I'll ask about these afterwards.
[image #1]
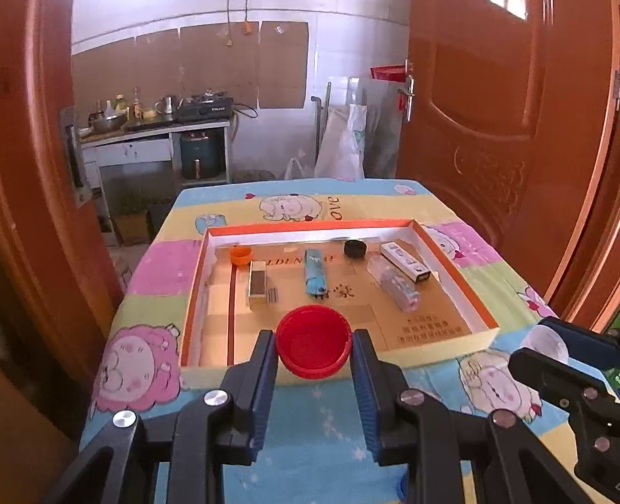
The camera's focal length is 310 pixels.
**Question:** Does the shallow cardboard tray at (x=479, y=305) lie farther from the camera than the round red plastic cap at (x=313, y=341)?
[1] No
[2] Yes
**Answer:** 2

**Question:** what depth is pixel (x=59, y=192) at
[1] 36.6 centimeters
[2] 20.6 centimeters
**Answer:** 2

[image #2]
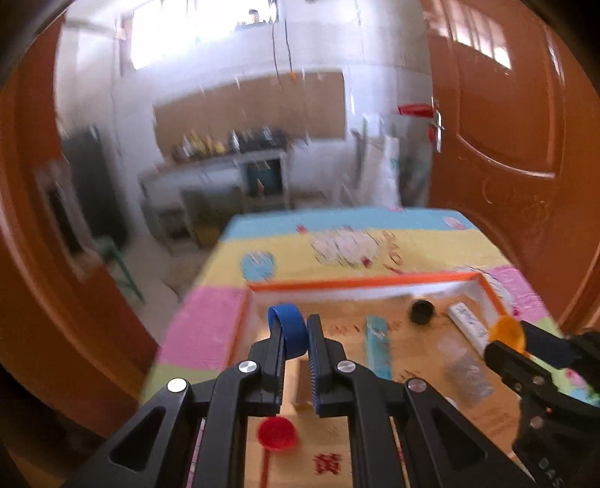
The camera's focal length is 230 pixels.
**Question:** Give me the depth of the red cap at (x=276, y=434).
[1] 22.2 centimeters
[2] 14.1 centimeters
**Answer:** 2

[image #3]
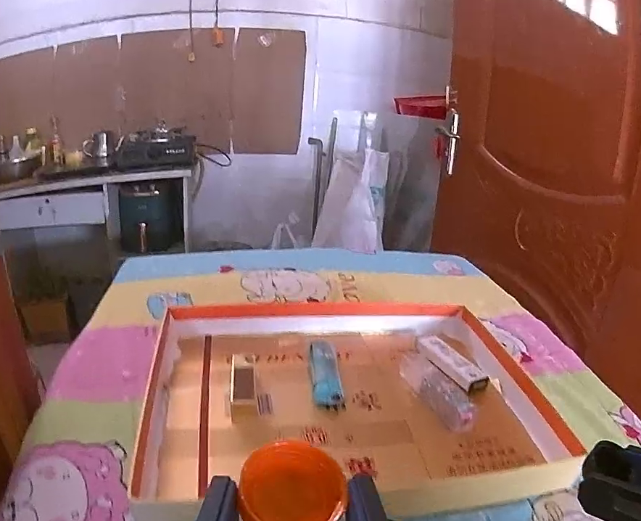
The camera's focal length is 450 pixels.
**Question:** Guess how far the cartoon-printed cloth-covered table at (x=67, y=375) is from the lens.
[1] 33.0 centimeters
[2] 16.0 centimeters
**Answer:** 1

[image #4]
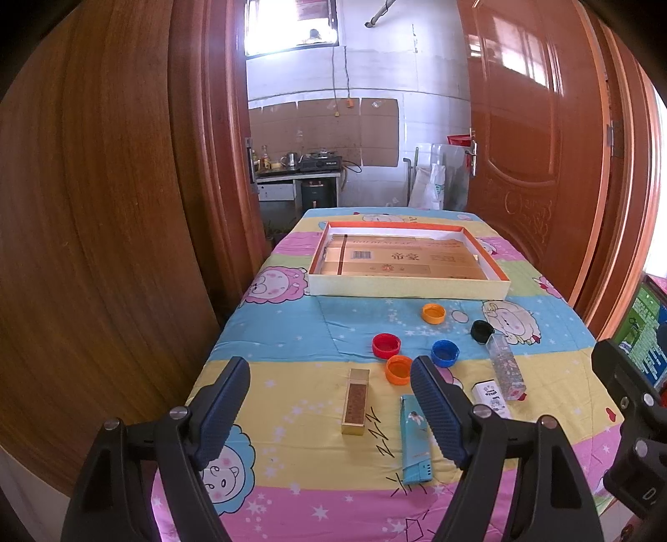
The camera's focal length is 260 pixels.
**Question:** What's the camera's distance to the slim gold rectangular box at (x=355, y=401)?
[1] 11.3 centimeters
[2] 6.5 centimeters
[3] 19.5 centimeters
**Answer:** 3

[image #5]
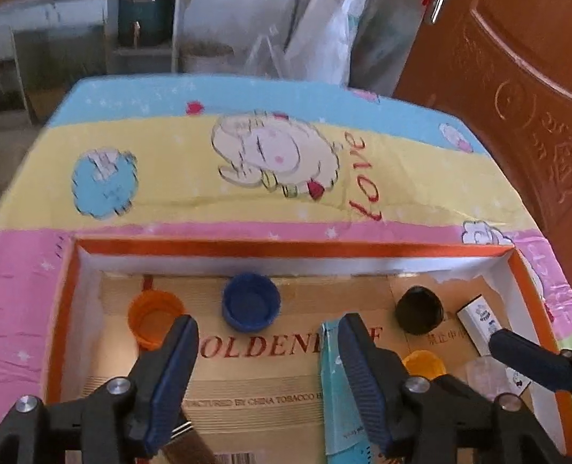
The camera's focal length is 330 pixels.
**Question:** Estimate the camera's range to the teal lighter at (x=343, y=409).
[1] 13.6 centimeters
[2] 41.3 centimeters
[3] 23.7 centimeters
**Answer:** 1

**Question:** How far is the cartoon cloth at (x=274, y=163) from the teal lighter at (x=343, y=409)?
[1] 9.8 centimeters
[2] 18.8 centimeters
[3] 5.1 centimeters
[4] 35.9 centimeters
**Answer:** 2

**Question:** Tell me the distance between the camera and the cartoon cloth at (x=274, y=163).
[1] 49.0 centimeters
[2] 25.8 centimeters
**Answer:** 2

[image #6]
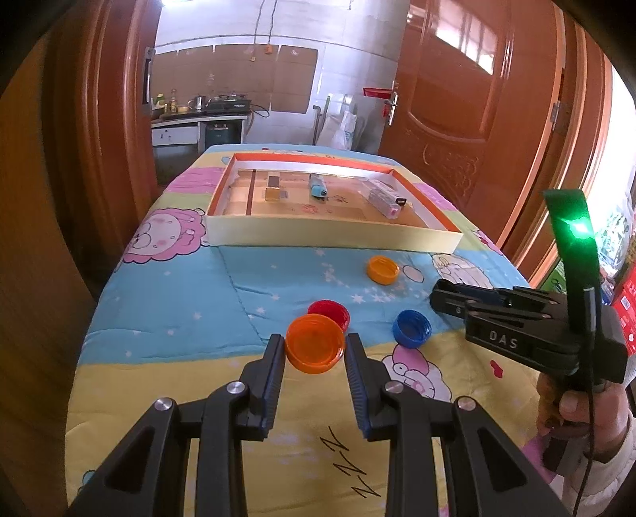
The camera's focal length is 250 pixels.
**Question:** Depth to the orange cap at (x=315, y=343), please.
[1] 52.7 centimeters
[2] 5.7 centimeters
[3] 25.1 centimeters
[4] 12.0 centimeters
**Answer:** 4

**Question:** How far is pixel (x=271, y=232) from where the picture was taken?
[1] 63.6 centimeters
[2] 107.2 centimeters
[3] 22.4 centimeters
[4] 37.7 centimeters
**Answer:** 3

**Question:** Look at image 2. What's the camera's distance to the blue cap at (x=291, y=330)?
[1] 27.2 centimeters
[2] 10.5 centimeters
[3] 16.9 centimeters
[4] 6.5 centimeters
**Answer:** 2

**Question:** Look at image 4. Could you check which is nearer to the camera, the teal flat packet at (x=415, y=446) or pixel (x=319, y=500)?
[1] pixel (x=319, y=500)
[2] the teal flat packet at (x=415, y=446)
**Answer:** 1

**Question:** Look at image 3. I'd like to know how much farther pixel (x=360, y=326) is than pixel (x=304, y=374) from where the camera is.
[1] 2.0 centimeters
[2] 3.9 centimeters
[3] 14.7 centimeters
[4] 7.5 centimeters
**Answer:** 4

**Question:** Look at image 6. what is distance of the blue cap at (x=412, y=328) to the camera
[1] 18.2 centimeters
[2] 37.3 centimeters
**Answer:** 1

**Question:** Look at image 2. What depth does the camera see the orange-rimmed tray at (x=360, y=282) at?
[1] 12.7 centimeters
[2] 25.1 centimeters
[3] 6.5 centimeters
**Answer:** 2

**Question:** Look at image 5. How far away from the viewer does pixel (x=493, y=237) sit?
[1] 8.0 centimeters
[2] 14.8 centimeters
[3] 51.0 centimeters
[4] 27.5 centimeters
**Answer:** 4

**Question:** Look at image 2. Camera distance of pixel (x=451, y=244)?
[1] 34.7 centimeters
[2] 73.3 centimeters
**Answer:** 1

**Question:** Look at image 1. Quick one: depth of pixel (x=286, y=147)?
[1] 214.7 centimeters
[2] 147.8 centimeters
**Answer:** 1

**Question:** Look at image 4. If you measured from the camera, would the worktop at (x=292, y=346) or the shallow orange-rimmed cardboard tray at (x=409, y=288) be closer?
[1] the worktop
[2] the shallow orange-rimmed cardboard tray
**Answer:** 1

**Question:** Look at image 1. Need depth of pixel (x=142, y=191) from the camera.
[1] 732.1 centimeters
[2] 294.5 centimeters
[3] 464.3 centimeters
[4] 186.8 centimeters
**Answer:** 4

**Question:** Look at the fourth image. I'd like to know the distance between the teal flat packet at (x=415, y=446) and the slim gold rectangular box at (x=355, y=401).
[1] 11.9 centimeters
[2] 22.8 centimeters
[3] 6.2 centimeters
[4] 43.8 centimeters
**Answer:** 3

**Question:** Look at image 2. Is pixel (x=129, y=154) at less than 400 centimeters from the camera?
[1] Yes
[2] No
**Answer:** 1

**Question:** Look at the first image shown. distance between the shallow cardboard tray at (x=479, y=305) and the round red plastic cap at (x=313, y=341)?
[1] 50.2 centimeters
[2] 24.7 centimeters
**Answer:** 2

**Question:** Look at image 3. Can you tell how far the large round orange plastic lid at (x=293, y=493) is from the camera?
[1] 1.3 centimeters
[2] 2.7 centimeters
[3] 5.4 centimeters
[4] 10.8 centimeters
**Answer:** 4

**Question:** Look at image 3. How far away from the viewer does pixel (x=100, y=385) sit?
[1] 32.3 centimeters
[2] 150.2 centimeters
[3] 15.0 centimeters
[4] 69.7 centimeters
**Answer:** 1

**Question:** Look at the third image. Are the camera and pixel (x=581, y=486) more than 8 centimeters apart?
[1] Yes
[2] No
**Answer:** 1

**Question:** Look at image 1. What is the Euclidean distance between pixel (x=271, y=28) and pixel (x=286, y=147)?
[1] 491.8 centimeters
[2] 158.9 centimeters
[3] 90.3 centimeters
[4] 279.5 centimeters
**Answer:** 3

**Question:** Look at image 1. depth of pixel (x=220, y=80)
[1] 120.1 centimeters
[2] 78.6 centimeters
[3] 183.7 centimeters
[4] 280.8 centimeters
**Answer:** 3

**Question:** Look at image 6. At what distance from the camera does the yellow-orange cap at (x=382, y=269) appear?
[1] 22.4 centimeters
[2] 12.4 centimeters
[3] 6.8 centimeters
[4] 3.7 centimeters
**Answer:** 1

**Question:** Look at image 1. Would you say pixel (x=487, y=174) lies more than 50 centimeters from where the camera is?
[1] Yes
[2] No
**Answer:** 1

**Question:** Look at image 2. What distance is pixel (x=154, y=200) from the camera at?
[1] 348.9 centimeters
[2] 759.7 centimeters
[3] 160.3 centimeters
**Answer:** 3

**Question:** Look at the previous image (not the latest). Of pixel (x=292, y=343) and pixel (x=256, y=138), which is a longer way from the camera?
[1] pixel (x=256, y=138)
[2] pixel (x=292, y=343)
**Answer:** 1

